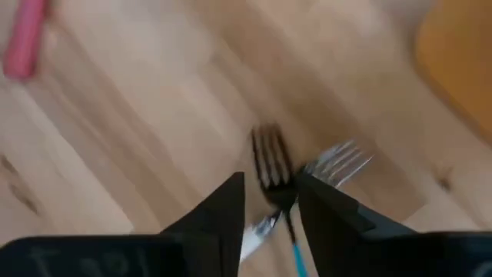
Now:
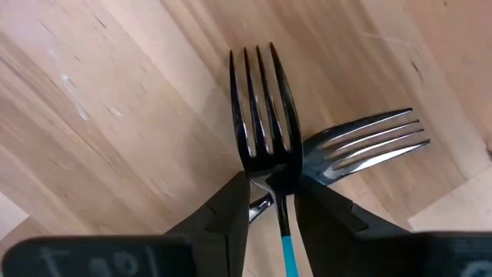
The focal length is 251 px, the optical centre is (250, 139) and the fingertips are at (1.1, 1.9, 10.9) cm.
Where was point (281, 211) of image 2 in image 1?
[290, 221]
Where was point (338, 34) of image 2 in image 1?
[318, 110]
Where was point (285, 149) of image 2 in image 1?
[285, 183]
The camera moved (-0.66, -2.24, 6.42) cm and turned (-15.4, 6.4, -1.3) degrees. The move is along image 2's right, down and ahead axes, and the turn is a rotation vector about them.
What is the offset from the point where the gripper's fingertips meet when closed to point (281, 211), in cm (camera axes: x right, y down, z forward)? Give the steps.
In image 1: (290, 221)
Lens distortion: small
Without the rotation = (290, 221) rotated by (15.4, -6.4, 1.3) degrees = (259, 151)
Shift in y = 151 − 211 = -60 px
Pixels from centre = 151 − 139 = 12 px
Depth = (focal length × move down − pixels from centre × move ahead) / shift = (251 × (-2.24) − 12 × 6.42) / (-60) = (-562.24 − 77.04) / (-60) = -639.28 / (-60) = 10.7 cm
Right of the camera = (x − centre x) × depth / focal length = (281 − 250) × 10.7 / 251 = 1.3 cm
Down from the camera = (y − centre y) × depth / focal length = (211 − 139) × 10.7 / 251 = 3.1 cm
Offset = (right, down, depth) − fingertips = (1.3, 3.1, 10.7) − (1.1, 1.9, 10.9) = (0.2, 1.2, -0.2) cm
Would the fingertips close on that exact spot? maybe
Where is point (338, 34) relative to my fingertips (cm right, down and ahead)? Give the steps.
In image 1: (318, 110)
Lens distortion: small
Without the rotation = (318, 110) rotated by (15.4, -6.4, 1.3) degrees = (294, 41)
Shift in x = 294 − 338 = -44 px
Pixels from centre = 294 − 250 = 44 px
Depth = (focal length × move right − pixels from centre × move ahead) / shift = (251 × (-0.66) − 44 × 6.42) / (-44) = (-165.66 − 282.48) / (-44) = -448.14 / (-44) = 10.2 cm
Right of the camera = (x − centre x) × depth / focal length = (338 − 250) × 10.2 / 251 = 3.6 cm
Down from the camera = (y − centre y) × depth / focal length = (34 − 139) × 10.2 / 251 = -4.3 cm
Offset = (right, down, depth) − fingertips = (3.6, -4.3, 10.2) − (1.1, 1.9, 10.9) = (2.5, -6.2, -0.7) cm
Would the fingertips close on that exact spot? no
